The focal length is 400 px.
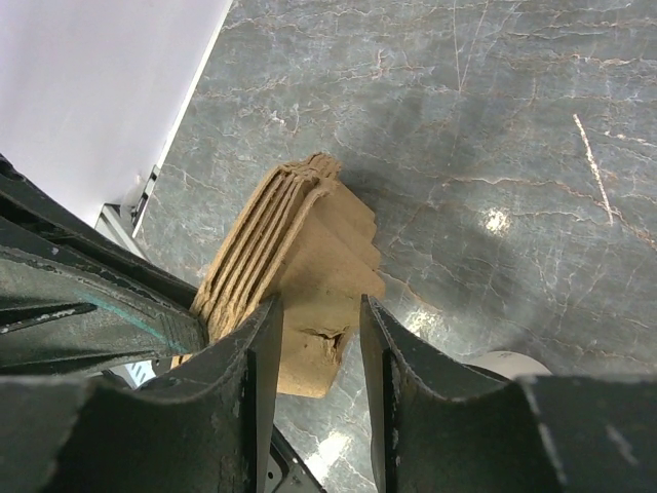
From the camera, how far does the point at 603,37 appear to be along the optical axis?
9.22 inches

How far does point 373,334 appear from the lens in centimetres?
10.8

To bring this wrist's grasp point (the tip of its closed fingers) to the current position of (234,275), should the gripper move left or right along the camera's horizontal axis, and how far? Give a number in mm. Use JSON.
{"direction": "left", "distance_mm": 31}

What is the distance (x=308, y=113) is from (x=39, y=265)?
27.6cm

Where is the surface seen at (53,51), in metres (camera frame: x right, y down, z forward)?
(-0.275, -0.197, 0.400)

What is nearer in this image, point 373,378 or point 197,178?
point 373,378

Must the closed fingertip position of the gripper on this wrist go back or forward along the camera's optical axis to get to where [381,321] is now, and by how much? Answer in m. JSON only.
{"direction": "back", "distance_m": 0.036}

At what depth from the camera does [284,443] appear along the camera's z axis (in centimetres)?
35.7

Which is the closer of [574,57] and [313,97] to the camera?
[574,57]

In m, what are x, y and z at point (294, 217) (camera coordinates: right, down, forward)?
(-0.012, -0.011, 0.149)

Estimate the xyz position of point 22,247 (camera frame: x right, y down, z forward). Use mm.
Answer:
(-88, 0, 114)

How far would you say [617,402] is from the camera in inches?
1.31

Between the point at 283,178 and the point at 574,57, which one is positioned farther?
the point at 574,57

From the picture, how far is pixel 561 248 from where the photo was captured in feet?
0.799

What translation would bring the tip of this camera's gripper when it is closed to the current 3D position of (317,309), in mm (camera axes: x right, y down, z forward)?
(-2, 4, 12)

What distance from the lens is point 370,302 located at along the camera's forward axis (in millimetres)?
133

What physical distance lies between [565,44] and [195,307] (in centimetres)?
26.3

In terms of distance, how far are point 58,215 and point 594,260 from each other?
0.876 ft

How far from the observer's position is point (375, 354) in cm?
10.6

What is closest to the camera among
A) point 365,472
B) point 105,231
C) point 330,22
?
point 365,472

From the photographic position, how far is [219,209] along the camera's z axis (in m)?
0.416

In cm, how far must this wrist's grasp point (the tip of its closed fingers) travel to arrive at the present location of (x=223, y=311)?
3.5

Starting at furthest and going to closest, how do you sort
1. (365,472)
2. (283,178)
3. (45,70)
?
(45,70) → (365,472) → (283,178)

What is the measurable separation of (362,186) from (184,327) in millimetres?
213

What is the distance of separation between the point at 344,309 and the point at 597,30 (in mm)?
228

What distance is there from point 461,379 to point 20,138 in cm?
52.2

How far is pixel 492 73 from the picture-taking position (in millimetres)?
268
